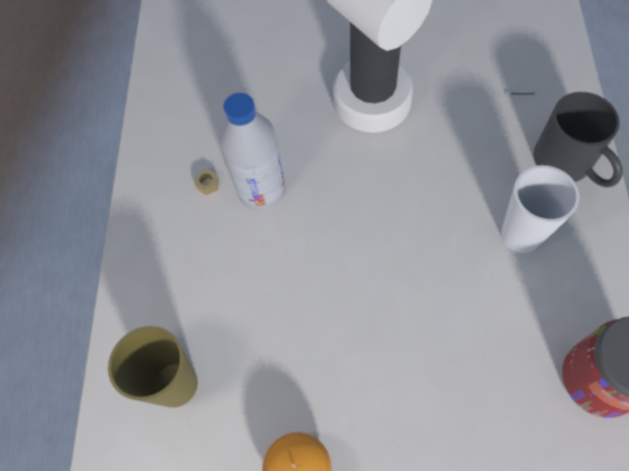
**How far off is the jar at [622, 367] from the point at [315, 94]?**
487 mm.

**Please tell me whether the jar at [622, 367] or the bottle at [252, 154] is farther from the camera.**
The bottle.

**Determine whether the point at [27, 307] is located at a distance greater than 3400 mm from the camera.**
Nope.

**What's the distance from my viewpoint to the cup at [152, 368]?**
636 mm.

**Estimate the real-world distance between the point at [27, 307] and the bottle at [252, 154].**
1146 mm.

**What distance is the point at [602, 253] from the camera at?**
686 mm.

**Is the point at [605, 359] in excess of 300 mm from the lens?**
Yep.

